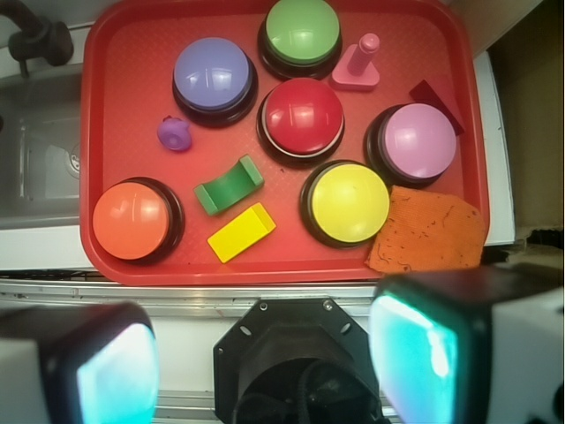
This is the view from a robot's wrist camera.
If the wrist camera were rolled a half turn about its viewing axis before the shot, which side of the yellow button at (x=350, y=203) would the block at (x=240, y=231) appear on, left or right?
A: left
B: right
B: right
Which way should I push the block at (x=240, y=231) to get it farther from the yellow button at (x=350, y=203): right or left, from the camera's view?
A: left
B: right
A: left
